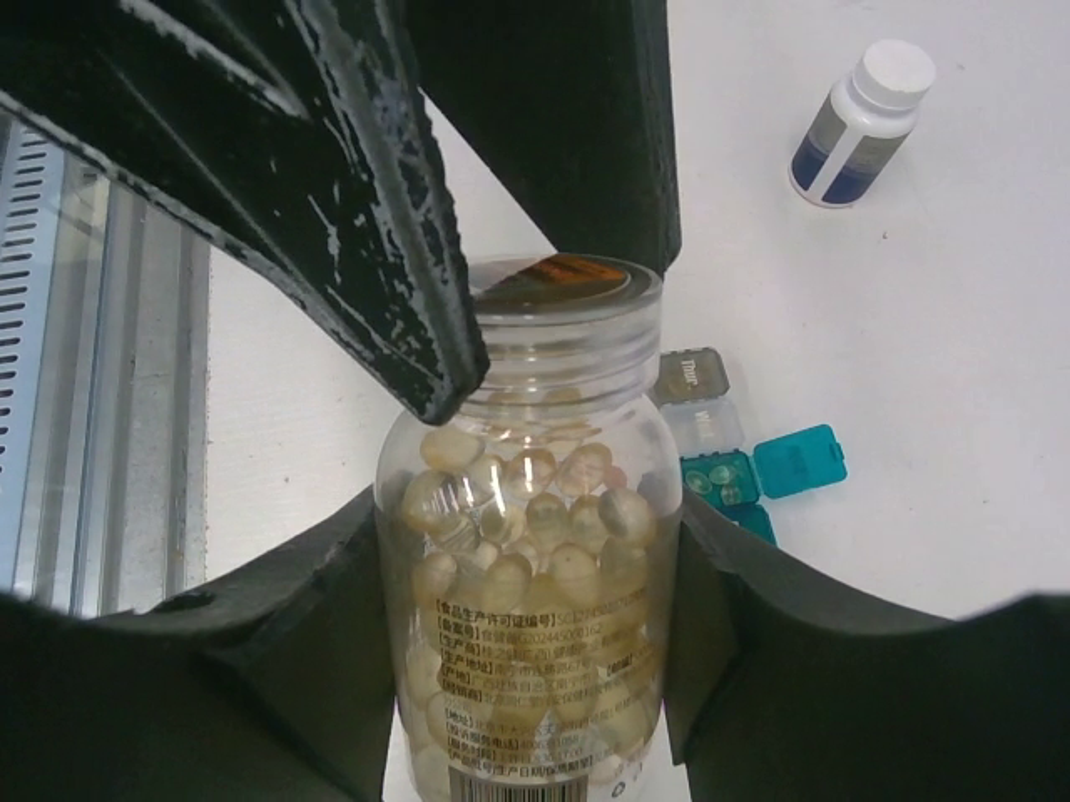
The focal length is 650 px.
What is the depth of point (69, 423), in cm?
33.9
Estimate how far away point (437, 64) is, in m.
0.11
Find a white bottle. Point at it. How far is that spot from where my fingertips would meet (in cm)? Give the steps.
Where the fingertips would meet: at (531, 482), depth ≈ 14.9 cm
White bottle: at (866, 116), depth ≈ 35.3 cm
Forward = object depth - fingertip depth = 35.3 - 14.9 = 20.4 cm
Right of the fingertips ≈ 18.2 cm
Down from the fingertips ≈ -17.6 cm
Straight-line distance = √(forward² + right² + down²) = √(20.4² + 18.2² + (-17.6)²) = 32.5 cm
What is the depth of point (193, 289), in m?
0.37
